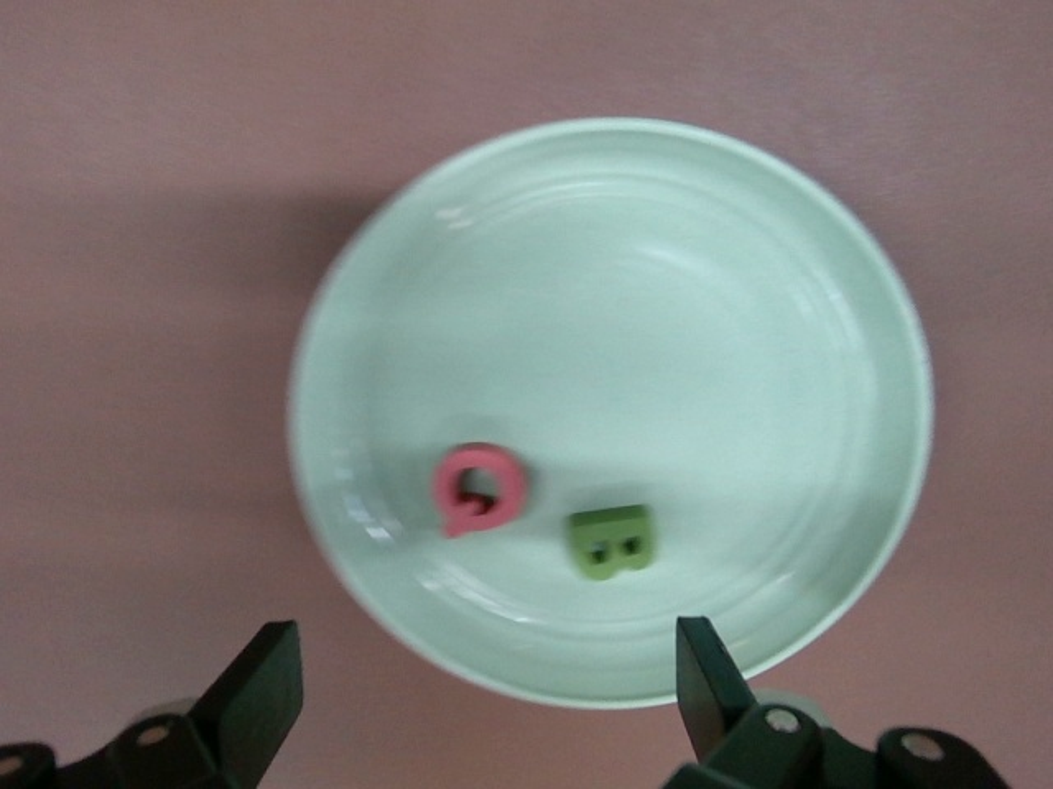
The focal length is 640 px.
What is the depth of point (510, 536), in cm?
23.3
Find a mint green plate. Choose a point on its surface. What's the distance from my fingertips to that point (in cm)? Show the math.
Where the fingertips would meet: pixel (488, 628), depth ≈ 16.4 cm
Mint green plate: pixel (627, 303), depth ≈ 20.7 cm
Forward = object depth − fingertip depth = 20.7 − 16.4 = 4.3 cm
Right of the fingertips ≈ 4.2 cm
Down from the fingertips ≈ -9.0 cm
Total distance = √(forward² + right² + down²) = √(4.3² + 4.2² + (-9.0)²) = 10.8 cm
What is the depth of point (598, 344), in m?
0.21
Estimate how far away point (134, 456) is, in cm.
23.9
